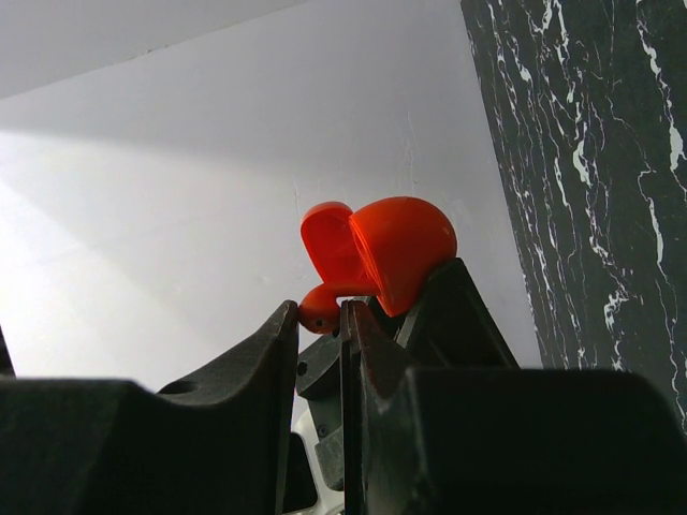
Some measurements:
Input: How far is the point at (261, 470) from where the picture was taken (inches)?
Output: I'd estimate 2.5 in.
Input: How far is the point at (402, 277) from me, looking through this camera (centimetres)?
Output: That's 14.1 cm.
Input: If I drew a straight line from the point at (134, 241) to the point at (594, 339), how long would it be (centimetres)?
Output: About 70.8 cm.
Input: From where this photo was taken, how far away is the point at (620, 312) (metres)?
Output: The camera is 0.380 m from the point at (620, 312).
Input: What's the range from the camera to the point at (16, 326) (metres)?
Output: It's 0.774 m away.
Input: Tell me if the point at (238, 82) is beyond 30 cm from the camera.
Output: yes
